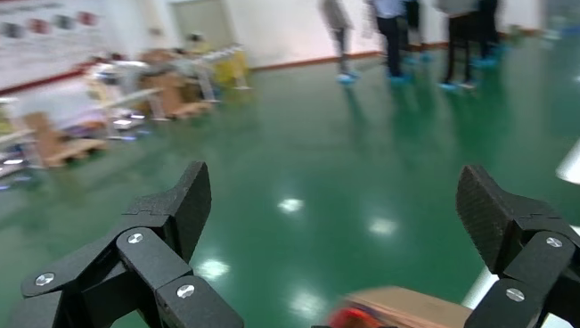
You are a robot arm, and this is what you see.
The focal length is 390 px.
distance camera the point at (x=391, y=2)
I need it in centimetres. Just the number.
449.2
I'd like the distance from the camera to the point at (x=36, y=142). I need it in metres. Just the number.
5.253
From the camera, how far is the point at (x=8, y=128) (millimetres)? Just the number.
5289
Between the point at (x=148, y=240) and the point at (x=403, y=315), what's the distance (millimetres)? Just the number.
483
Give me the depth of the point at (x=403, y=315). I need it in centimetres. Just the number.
51.2
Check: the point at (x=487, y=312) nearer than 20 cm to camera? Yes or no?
yes
